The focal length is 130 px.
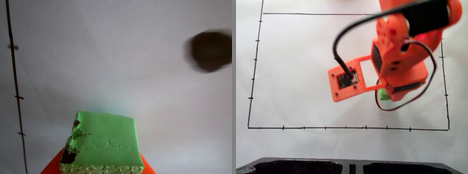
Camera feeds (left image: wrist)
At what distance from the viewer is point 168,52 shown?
100mm

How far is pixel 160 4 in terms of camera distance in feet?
0.287

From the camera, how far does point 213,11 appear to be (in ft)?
0.279

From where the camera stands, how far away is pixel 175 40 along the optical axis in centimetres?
9.6

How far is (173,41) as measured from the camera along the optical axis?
3.80 inches

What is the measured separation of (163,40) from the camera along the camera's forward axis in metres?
0.097

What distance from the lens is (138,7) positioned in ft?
0.295

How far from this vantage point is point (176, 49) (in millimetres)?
99
